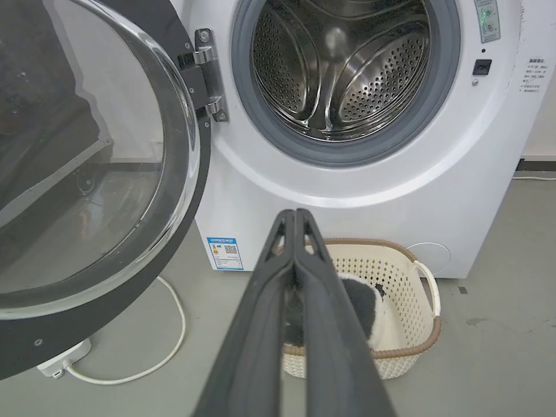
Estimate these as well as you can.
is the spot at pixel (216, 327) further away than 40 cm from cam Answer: yep
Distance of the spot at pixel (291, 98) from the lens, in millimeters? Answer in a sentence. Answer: The spot at pixel (291, 98) lies at roughly 802 mm from the camera.
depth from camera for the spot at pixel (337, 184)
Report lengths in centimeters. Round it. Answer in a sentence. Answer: In this image, the depth of the spot at pixel (337, 184) is roughly 53 cm.
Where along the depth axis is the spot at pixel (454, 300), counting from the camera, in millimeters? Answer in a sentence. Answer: Along the camera's viewing axis, the spot at pixel (454, 300) is 607 mm out.
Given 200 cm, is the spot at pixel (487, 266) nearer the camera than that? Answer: yep
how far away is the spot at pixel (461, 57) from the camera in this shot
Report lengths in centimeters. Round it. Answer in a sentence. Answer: Seen from the camera, the spot at pixel (461, 57) lies at a depth of 37 cm.
